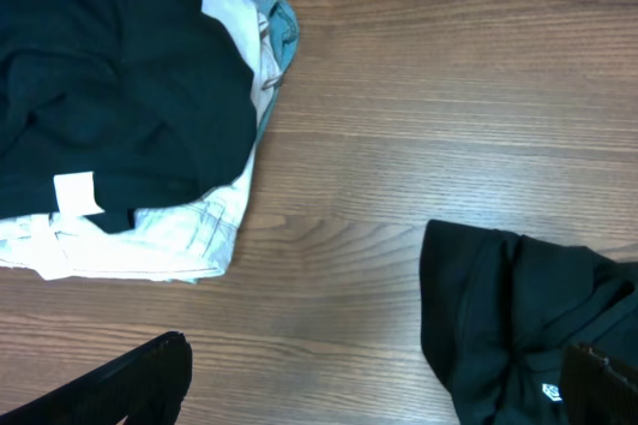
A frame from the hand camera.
A card covers exactly one half of the image, right or left. Which half must it be if the part of the cloth located at (178,246) is showing?
right
Ignoring the half of the frame that the part of the cloth located at (178,246) is in, which half remains to look at, left or right?
right
